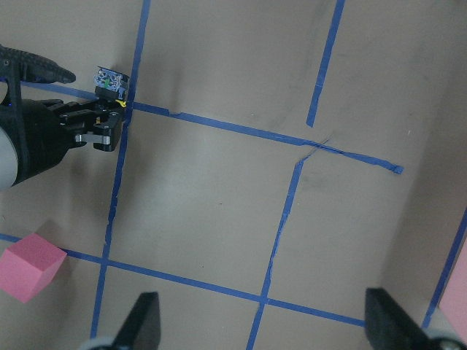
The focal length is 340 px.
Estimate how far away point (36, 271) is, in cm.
45.8
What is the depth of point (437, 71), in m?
0.427
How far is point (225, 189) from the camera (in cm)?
47.5
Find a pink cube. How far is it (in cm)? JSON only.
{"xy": [31, 262], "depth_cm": 46.1}
